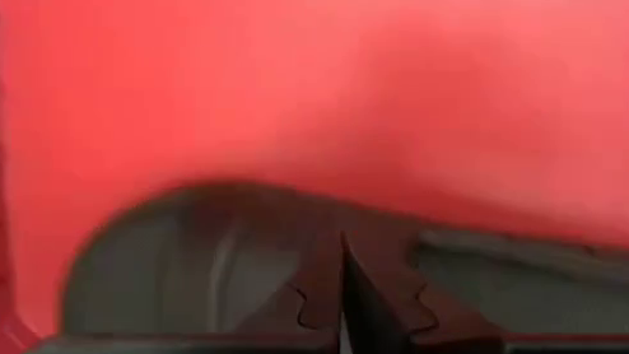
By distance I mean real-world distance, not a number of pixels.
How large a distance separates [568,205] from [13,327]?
0.841ft

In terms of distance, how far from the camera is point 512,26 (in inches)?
5.25

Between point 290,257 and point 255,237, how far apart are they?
16 millimetres

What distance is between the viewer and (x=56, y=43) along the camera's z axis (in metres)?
0.164

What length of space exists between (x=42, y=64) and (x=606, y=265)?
0.224 metres

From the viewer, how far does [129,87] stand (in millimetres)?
164

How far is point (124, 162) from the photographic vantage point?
17.2 cm

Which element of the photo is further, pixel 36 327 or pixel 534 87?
pixel 36 327

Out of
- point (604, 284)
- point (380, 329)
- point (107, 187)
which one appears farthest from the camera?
point (107, 187)

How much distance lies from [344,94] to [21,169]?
0.498 ft

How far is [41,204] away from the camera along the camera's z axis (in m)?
0.185

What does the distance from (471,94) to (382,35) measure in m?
0.036

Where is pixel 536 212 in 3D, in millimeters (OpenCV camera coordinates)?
(77, 12, 146)

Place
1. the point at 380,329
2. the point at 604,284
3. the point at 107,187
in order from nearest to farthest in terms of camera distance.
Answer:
the point at 380,329
the point at 604,284
the point at 107,187

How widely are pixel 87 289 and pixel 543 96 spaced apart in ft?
0.629

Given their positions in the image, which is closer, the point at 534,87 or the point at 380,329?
the point at 380,329

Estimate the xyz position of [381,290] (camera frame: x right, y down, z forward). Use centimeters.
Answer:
(1.1, 1.9, 7.0)

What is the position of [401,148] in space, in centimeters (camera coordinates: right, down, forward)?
(3.1, -1.0, 15.0)

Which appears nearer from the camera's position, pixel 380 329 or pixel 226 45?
pixel 380 329

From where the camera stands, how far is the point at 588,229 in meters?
0.144

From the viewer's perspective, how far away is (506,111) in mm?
140

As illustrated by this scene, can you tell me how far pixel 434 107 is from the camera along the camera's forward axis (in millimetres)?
144

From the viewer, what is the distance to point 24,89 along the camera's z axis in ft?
0.564
